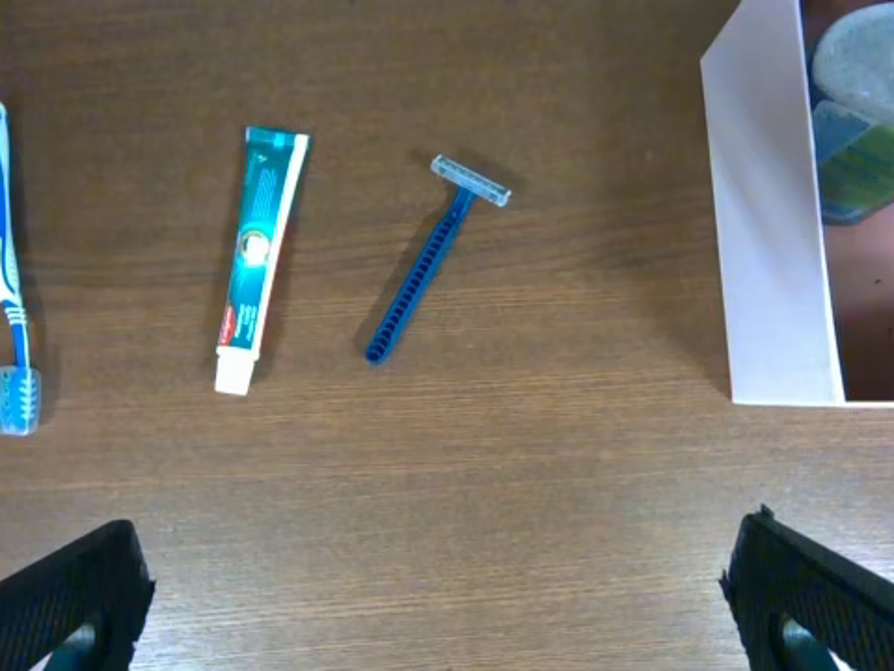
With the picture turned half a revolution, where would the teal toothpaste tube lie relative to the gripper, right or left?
right
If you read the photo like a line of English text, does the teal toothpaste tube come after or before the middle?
before
